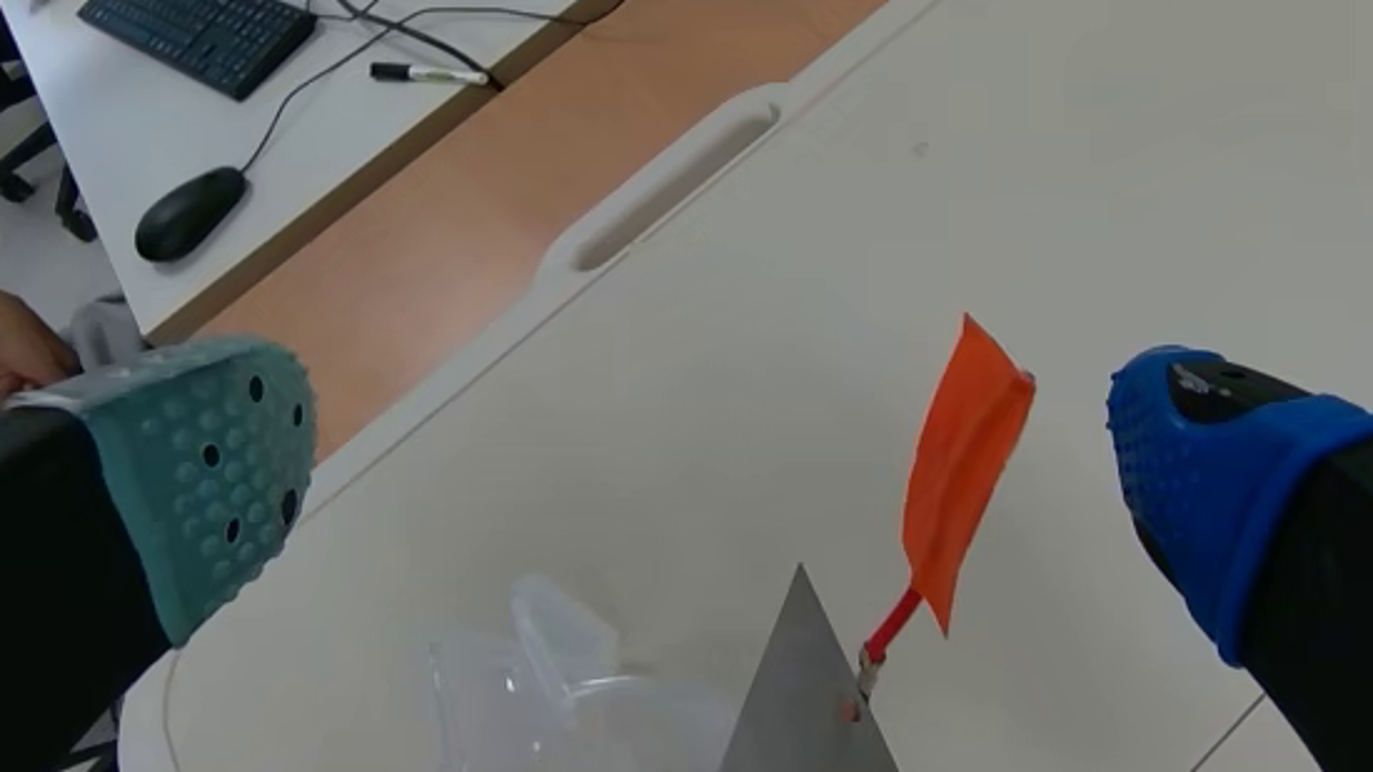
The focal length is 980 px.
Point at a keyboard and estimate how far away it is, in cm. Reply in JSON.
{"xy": [198, 23], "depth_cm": 102.0}
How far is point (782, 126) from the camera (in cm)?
38.3
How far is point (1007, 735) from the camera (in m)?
0.25
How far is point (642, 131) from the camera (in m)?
0.76
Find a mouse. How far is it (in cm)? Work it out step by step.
Location: (193, 211)
Edge pixels: (143, 258), (233, 168)
Size in the image = √((233 - 143)² + (258 - 168)²) = 127 px
True size ≈ 10.6 cm
Distance = focal length · true size / size in the image = 980 · 10.6 / 127 = 81.8 cm
